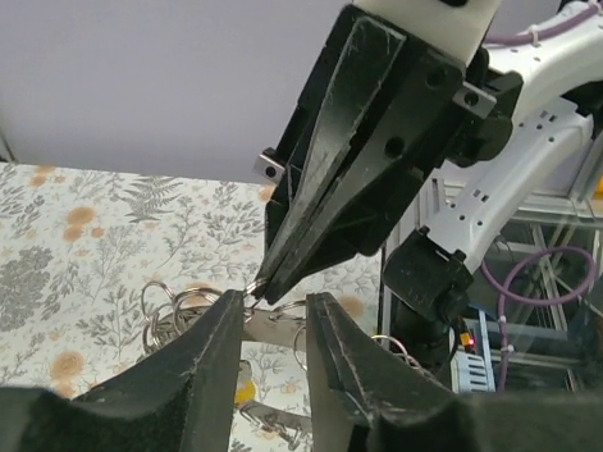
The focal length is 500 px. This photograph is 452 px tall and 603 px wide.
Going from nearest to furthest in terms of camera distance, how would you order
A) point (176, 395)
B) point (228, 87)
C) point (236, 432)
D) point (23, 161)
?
point (176, 395)
point (236, 432)
point (228, 87)
point (23, 161)

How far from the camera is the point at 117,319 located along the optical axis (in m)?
0.636

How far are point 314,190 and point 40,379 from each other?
20.72 inches

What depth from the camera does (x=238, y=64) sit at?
76.2cm

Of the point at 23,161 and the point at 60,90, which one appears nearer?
the point at 60,90

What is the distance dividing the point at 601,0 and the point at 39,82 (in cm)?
80.6

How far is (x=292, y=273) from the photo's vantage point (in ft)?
0.629

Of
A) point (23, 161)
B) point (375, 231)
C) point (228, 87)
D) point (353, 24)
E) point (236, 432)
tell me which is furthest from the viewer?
point (23, 161)

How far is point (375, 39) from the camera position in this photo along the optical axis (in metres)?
0.207

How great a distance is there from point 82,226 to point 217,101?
0.956ft

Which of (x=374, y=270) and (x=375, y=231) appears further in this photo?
(x=374, y=270)

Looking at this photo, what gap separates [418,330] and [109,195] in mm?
547

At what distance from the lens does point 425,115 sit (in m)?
0.207

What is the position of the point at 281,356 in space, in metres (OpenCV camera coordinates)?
(-0.025, 0.158, 0.596)

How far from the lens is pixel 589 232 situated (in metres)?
0.804

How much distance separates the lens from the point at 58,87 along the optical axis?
0.829 m

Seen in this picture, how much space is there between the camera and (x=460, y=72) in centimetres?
20.4

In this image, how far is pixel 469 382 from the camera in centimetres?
57.1

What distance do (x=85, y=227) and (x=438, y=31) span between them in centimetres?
68.4

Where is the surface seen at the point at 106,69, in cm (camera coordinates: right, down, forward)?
(-31.5, -25.3, 79.7)

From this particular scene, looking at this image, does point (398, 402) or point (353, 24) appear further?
point (353, 24)

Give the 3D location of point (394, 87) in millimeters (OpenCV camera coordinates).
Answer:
(39, -58, 212)

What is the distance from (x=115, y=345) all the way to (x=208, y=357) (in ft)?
1.881
